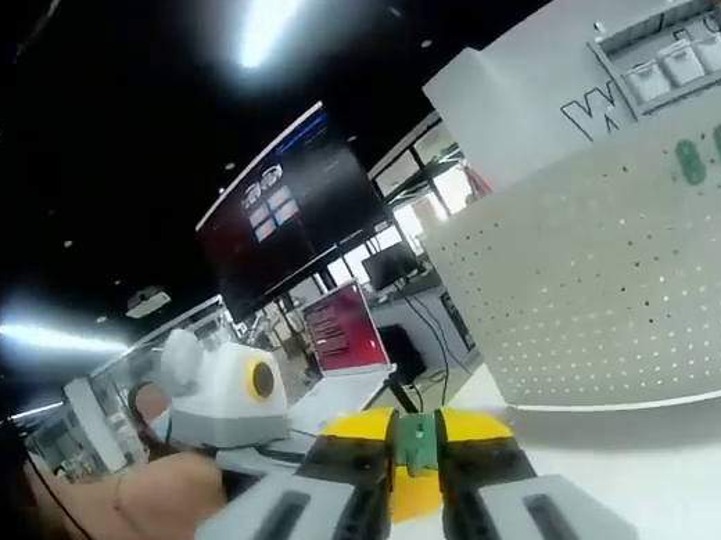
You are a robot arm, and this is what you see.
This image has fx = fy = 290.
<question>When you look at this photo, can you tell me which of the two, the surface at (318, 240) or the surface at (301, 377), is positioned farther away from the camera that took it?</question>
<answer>surface at (301, 377)</answer>
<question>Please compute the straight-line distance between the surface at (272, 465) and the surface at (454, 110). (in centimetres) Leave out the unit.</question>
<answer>308.9</answer>
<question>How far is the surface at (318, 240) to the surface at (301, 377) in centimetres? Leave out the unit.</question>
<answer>412.6</answer>
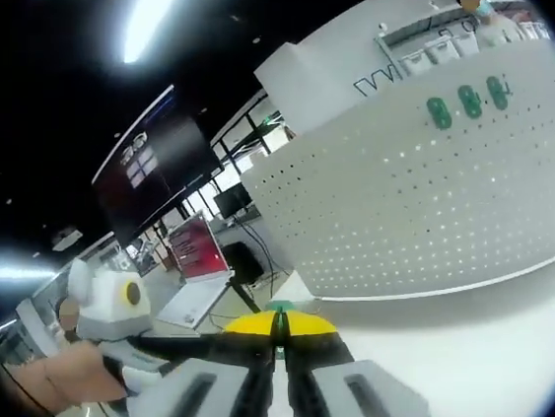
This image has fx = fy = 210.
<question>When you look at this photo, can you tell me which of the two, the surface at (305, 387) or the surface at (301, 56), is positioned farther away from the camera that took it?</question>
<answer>surface at (301, 56)</answer>
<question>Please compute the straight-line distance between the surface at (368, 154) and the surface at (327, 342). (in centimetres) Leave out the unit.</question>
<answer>26.7</answer>
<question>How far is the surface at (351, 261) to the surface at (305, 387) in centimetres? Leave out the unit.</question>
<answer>36.8</answer>
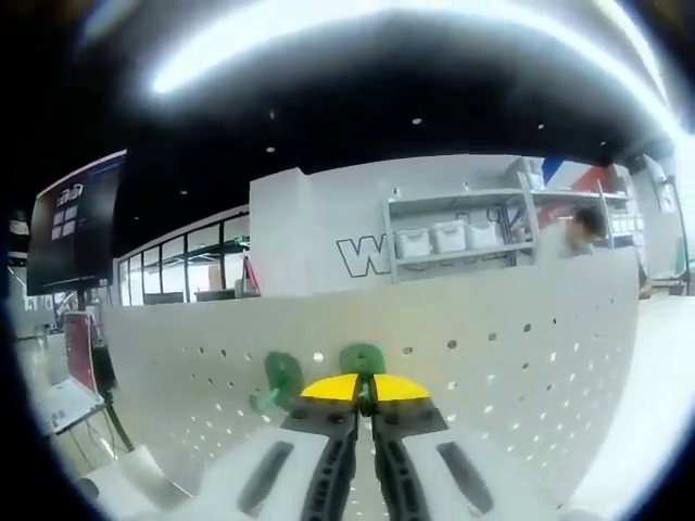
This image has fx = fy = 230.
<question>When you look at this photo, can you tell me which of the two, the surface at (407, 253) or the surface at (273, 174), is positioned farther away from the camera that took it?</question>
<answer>surface at (273, 174)</answer>
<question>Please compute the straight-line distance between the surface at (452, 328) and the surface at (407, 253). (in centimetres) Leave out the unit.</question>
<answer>188.1</answer>
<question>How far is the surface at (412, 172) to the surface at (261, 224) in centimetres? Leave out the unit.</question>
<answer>195.7</answer>
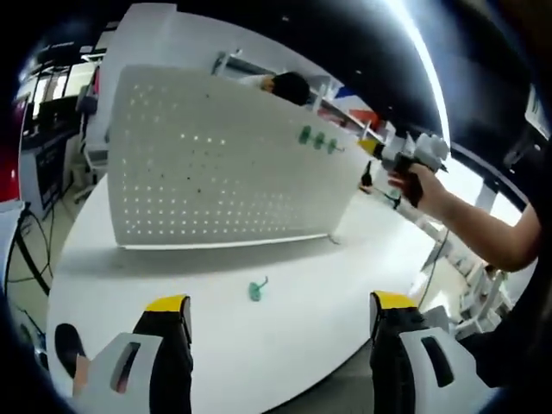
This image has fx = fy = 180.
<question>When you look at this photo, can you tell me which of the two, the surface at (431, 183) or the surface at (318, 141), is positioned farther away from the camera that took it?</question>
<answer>surface at (318, 141)</answer>
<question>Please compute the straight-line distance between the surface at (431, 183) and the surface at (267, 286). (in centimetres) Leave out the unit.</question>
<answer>39.8</answer>
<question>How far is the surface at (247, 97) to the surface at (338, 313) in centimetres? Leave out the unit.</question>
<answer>49.3</answer>
